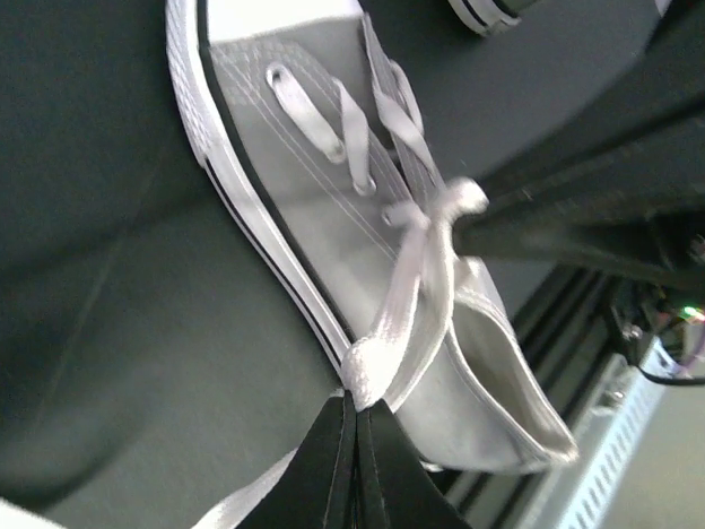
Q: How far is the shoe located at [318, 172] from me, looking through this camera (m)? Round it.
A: roughly 0.17 meters
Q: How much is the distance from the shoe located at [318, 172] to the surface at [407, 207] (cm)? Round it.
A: roughly 4 centimeters
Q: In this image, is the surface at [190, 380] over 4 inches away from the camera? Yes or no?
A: yes
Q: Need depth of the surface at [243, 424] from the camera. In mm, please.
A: roughly 176 millimeters
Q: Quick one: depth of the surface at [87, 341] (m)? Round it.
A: roughly 0.15 meters
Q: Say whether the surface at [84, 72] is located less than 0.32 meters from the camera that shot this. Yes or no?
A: yes
